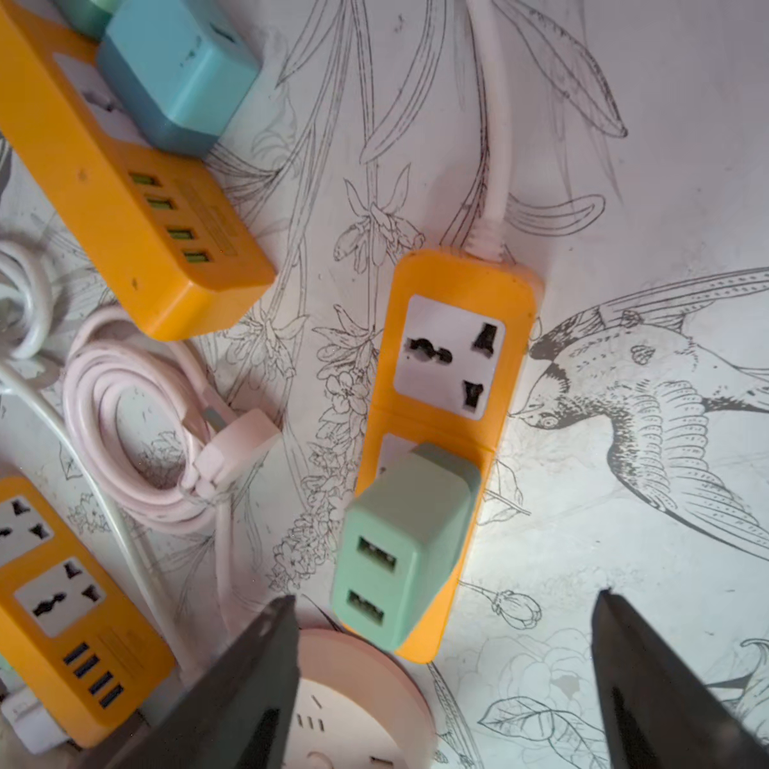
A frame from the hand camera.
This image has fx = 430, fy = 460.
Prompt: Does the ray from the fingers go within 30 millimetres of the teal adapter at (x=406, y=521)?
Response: Yes

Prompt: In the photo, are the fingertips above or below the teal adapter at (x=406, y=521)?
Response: Below

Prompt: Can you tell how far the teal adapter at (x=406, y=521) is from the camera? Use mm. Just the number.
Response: 116

